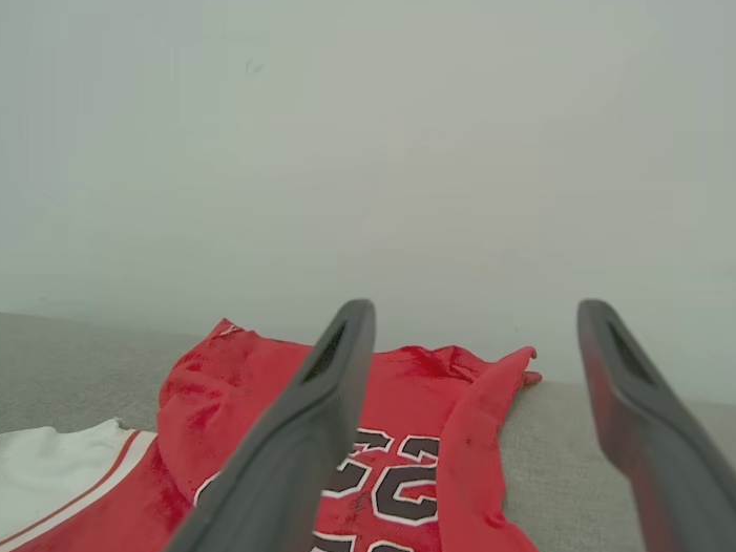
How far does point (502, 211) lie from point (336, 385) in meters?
0.503

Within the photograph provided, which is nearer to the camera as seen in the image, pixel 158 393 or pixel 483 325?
pixel 158 393

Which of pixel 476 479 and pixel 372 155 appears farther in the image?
pixel 372 155

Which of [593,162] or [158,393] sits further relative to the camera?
[593,162]

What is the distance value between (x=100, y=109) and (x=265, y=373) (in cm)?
44.7

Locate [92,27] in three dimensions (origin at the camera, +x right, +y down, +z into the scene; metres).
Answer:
(-0.314, -0.288, 0.655)

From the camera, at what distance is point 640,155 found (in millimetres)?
492

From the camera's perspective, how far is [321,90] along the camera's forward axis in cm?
58.7

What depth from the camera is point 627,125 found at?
0.488 m

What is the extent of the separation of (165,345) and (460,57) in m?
0.410

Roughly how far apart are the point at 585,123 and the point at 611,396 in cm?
49.6

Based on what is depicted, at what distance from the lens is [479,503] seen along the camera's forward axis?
0.270 meters

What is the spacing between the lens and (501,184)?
0.550m

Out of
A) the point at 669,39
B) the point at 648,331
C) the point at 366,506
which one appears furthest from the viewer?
the point at 648,331

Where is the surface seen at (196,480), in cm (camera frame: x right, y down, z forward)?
(-9.0, 10.9, 29.0)

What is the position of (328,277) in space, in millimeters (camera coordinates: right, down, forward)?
(-47, 2, 658)

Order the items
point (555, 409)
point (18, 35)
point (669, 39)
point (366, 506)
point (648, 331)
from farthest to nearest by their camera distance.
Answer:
point (18, 35)
point (648, 331)
point (669, 39)
point (555, 409)
point (366, 506)

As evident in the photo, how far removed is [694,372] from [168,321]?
0.686 metres

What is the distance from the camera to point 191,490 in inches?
11.14

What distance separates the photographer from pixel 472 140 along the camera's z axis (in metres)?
0.546

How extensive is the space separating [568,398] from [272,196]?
418mm

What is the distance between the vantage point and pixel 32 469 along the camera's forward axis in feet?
1.127

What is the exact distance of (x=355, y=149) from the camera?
594 millimetres
